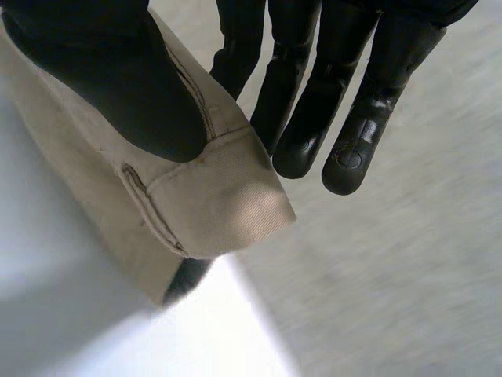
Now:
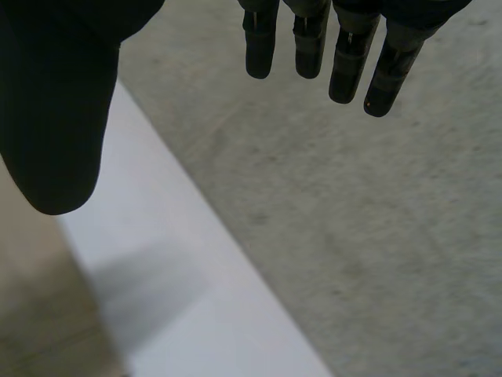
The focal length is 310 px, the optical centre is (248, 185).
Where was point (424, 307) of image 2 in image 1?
[381, 323]
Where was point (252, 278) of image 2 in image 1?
[227, 278]
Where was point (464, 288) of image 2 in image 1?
[419, 310]
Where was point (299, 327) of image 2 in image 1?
[265, 328]
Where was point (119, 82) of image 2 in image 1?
hidden
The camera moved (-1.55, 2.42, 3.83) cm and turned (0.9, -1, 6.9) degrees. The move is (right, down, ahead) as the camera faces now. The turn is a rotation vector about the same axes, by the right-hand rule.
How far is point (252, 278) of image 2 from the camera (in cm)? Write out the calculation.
In image 1: (227, 278)
Lens distortion: small
Without the rotation = (227, 278) rotated by (-0.9, 1, -6.9) degrees = (244, 285)
Disparity in x = 244 − 252 = -8 px, too small to triangulate
Depth by eye ≈ 59.6 cm
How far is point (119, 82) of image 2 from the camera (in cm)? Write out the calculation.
In image 1: hidden, so can't triangulate
Depth by eye ≈ 72.5 cm
